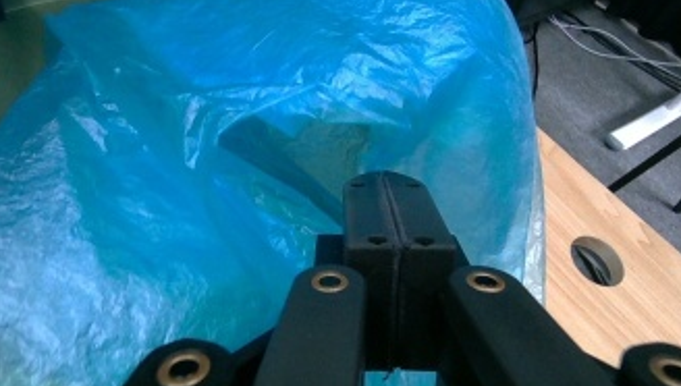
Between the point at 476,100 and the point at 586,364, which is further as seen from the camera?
the point at 476,100

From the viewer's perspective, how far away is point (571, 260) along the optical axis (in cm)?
39.9

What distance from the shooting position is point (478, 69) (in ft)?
0.465

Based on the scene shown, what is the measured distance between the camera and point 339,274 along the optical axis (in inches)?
2.83

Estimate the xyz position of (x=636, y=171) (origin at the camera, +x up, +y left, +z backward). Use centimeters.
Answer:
(5.1, -68.8, -105.1)

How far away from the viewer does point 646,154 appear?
145.2cm

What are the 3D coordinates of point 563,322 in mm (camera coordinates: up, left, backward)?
(-103, -178, -361)

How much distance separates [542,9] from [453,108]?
5.792ft

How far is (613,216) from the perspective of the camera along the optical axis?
439 mm

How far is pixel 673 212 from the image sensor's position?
1.324 metres

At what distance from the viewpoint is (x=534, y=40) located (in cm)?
170.1

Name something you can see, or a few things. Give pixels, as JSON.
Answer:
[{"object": "bag", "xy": [208, 150]}]

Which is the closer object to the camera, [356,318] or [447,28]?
[356,318]

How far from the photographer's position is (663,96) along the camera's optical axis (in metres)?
1.663

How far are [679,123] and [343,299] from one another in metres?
1.943

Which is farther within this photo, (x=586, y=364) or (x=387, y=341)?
(x=387, y=341)

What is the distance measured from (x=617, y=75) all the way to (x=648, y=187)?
0.548m
